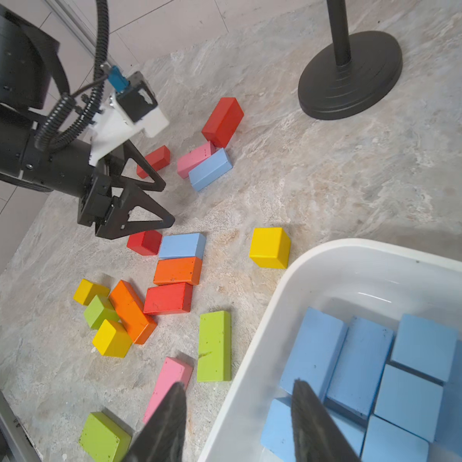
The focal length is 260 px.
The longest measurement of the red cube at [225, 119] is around 3 inches.
